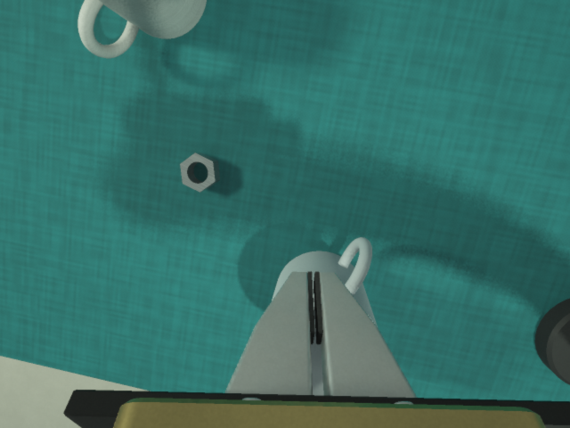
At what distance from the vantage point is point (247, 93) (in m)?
0.312

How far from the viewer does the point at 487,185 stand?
1.011 ft

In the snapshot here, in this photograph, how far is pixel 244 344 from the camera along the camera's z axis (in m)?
0.364

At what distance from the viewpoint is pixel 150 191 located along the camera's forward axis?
34.0 cm

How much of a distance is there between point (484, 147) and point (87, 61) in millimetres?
381

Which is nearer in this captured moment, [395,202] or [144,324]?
[395,202]

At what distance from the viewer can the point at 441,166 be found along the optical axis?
0.309m

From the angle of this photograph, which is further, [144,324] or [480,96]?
[144,324]

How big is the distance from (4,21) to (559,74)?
1.674 feet

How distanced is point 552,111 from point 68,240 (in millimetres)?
487

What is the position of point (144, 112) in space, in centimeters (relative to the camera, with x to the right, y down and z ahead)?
(-13.7, -9.9, 32.5)

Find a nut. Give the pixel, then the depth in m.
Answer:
(190, 173), 0.322 m

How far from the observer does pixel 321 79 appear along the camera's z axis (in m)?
0.304

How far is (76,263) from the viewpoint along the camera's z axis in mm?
364

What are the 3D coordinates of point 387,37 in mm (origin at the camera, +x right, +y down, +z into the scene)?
(90, -154, 292)

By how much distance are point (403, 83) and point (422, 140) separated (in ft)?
0.177

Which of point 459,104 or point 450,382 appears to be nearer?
point 459,104

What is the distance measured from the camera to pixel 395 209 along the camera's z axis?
12.60 inches
